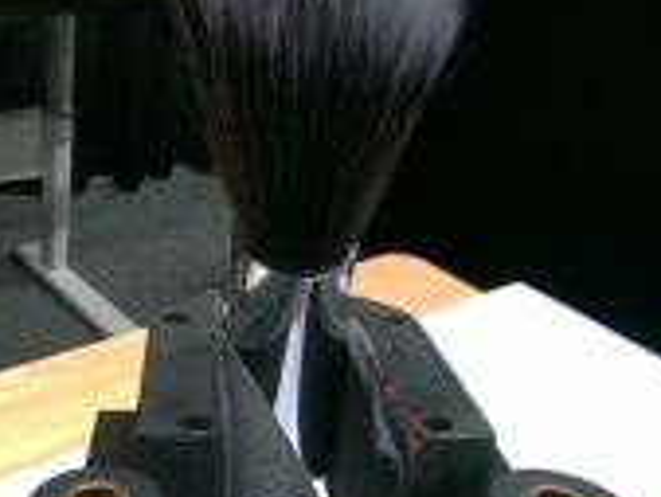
Q1. Can you tell me which is farther away, the brush @ (314, 52) or the spot at pixel (29, 84)?
A1. The spot at pixel (29, 84)

Q2. Who's farther from the camera here, the spot at pixel (596, 232) or the spot at pixel (350, 428)?
A2. The spot at pixel (596, 232)

Q3. Which one's further back, the spot at pixel (99, 84) or the spot at pixel (307, 252)?
A3. The spot at pixel (99, 84)

